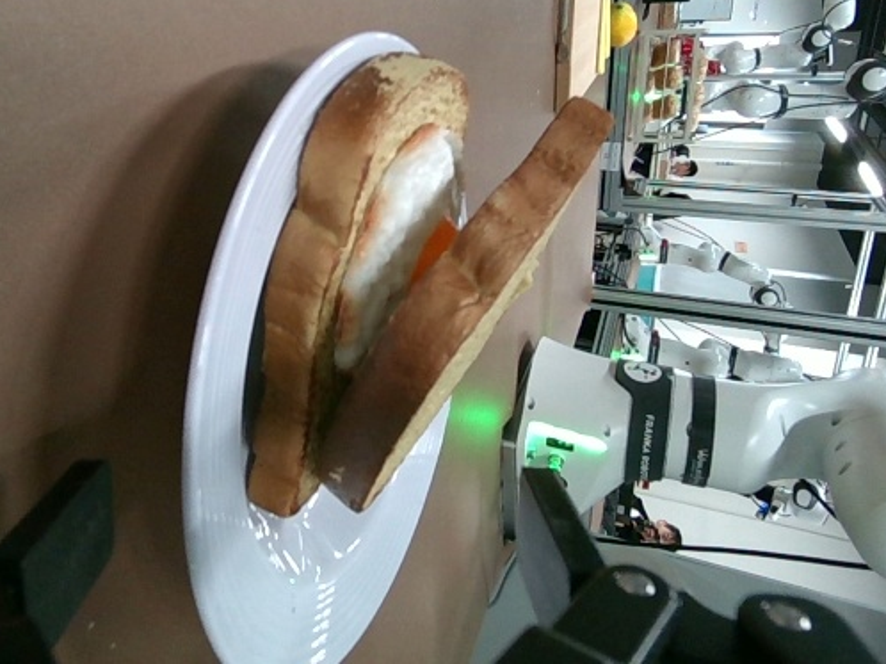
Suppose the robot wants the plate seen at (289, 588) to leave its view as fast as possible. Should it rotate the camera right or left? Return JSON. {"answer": "right"}
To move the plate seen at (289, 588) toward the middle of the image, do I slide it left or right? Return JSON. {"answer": "right"}
